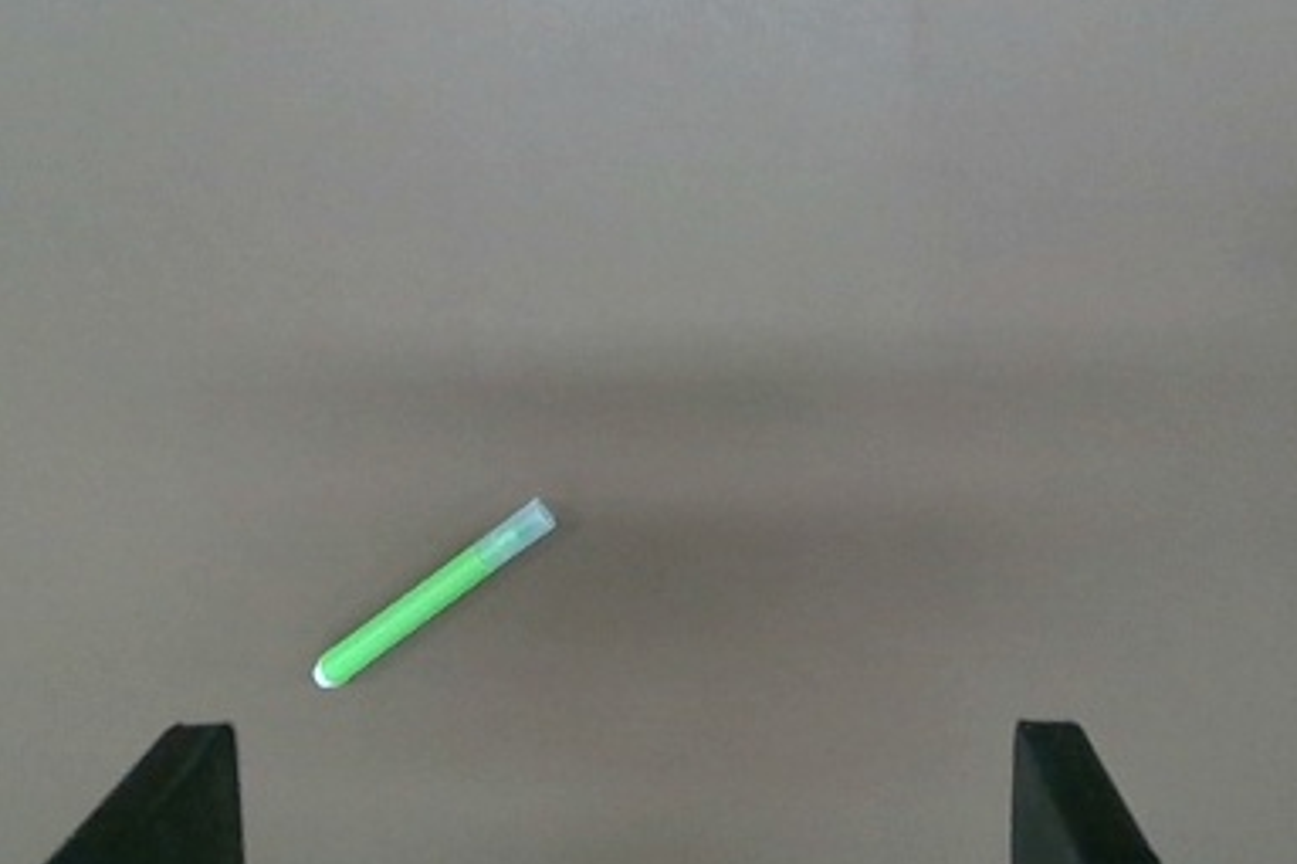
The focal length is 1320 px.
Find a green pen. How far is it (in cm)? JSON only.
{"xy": [357, 648], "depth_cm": 59.4}
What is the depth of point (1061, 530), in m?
0.587
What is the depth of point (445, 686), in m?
0.607
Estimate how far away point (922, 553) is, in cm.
59.0
